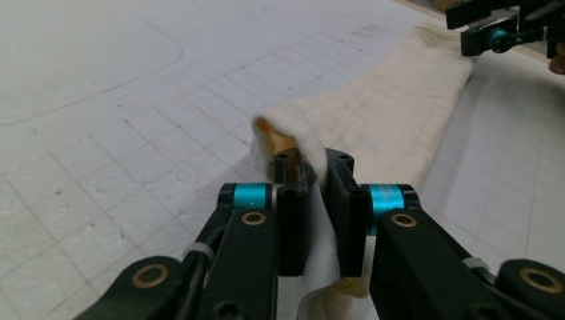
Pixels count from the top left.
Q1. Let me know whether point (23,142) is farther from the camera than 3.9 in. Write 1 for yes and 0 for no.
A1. 1

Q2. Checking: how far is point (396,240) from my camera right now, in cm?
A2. 6.5 cm

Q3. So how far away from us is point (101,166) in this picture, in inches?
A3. 5.7 in

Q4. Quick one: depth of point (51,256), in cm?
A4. 11.4 cm

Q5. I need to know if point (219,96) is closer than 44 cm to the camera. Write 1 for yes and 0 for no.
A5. 1

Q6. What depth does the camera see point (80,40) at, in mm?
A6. 217 mm

